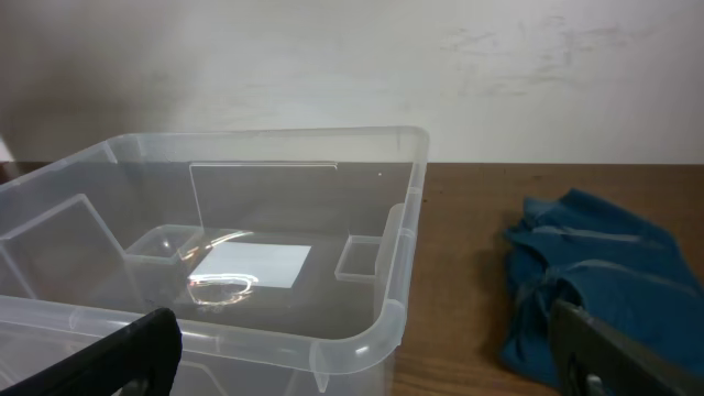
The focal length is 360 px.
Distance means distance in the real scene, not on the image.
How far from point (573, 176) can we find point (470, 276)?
287mm

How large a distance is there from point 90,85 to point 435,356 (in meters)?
0.820

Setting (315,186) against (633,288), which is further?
(315,186)

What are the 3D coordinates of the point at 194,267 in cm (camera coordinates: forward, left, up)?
(41.4, 18.0, -8.3)

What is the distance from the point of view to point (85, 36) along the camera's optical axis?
2.199 feet

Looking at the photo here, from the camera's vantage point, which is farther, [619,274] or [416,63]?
[416,63]

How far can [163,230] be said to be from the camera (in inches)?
19.42

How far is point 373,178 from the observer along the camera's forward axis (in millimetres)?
391

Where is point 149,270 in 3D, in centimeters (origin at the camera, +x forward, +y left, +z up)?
(42.1, 23.7, -8.7)

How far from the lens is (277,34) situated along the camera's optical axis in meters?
0.581

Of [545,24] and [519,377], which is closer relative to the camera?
[519,377]

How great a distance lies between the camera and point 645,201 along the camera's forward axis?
0.445 meters

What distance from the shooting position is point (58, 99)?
2.496ft

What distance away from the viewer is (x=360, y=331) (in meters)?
0.308

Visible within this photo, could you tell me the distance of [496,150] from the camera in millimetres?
583

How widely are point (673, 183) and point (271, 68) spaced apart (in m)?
0.622

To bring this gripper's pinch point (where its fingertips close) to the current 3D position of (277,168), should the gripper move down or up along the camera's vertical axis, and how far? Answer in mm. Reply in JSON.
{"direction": "up", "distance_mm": 67}

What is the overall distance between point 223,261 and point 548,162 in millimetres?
509

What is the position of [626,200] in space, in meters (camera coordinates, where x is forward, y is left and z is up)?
(0.452, -0.355, -0.005)

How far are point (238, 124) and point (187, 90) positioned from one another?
113 millimetres

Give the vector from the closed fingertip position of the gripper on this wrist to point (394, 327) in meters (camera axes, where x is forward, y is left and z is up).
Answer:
(0.055, -0.019, -0.020)

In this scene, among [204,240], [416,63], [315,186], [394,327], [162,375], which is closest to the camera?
[162,375]

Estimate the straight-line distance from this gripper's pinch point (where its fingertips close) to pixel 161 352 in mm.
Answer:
47

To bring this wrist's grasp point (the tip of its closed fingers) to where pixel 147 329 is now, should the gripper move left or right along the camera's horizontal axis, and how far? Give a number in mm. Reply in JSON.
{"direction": "left", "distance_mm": 46}

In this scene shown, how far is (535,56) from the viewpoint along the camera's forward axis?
50.6cm

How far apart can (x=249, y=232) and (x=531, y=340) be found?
1.120ft

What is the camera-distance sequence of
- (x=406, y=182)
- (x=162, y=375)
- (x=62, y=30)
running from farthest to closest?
(x=62, y=30), (x=406, y=182), (x=162, y=375)
